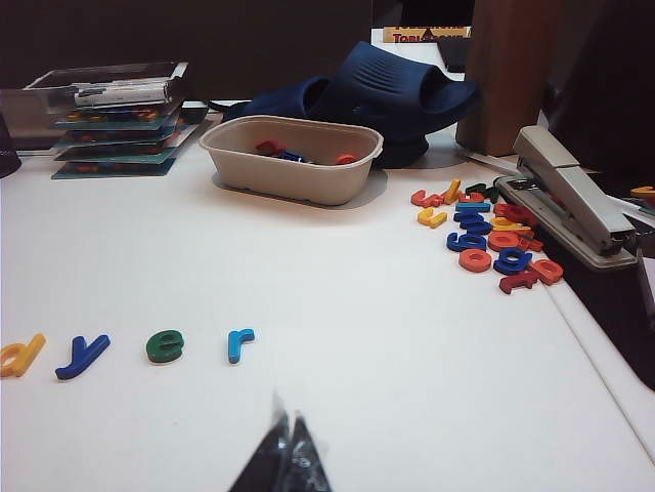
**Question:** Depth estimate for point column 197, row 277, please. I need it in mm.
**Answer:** 367 millimetres

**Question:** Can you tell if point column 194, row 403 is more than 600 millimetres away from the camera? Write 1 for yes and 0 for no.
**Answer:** 0

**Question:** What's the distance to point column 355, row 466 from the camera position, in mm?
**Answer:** 232 millimetres

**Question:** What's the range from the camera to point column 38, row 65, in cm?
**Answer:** 66.2 centimetres

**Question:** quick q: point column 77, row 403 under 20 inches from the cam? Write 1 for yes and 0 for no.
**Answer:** 1

